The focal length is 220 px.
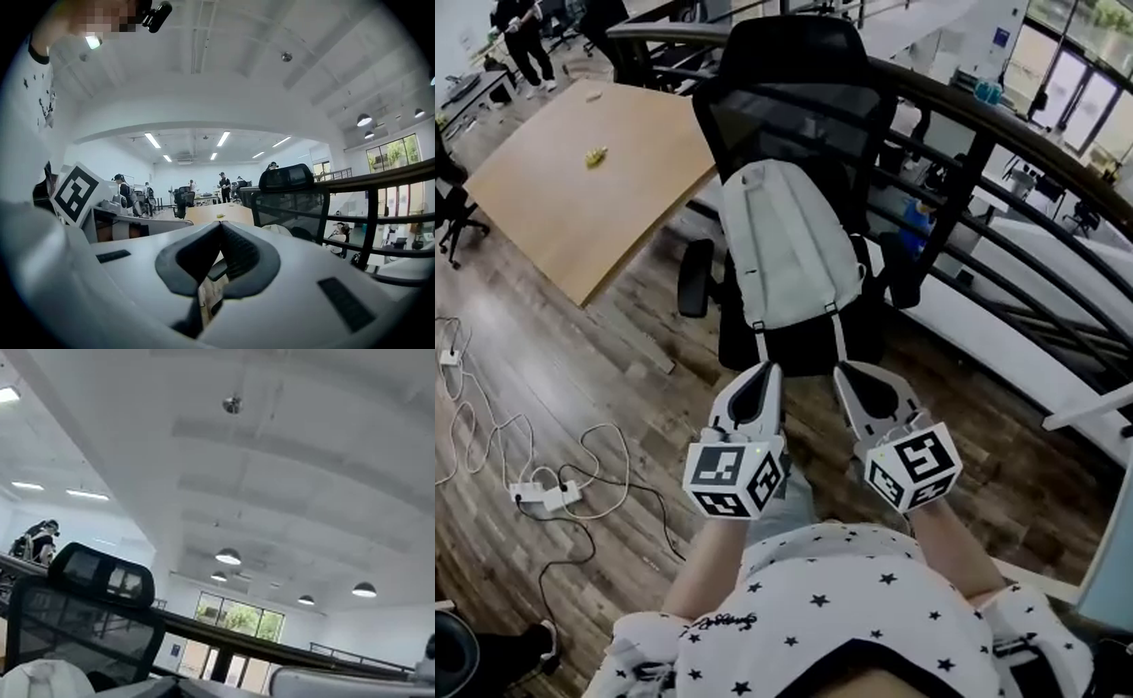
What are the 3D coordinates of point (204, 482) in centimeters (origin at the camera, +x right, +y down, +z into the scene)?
(-24.1, -80.7, 433.0)

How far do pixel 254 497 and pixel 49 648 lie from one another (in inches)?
168.63

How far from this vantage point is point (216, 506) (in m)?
4.892

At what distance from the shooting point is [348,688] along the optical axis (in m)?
0.085

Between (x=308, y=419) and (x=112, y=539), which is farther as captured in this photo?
(x=112, y=539)

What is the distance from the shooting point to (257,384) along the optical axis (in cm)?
261.5

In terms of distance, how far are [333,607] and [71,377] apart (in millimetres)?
8337

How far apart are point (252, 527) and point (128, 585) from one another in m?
4.724

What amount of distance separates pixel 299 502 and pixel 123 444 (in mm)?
3276

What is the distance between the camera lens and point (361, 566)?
18.650ft

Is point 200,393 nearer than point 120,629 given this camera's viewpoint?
No

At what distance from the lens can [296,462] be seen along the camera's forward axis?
3550 millimetres

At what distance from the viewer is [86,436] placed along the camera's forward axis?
66.71 inches

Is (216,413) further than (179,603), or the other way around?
(179,603)

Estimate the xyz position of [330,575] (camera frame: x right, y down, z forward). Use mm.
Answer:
(3499, 1465, 6557)

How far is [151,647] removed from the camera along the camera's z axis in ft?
2.167

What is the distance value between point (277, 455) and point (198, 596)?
13.928 feet

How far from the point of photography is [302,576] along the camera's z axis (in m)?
6.880

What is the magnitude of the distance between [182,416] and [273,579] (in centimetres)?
517.5

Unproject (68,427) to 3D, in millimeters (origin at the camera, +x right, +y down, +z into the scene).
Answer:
(-1185, -864, 1562)

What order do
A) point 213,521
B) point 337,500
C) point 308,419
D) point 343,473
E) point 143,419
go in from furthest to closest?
1. point 213,521
2. point 337,500
3. point 343,473
4. point 308,419
5. point 143,419

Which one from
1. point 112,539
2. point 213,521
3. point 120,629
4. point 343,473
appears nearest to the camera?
point 120,629

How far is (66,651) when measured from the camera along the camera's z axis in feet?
1.636
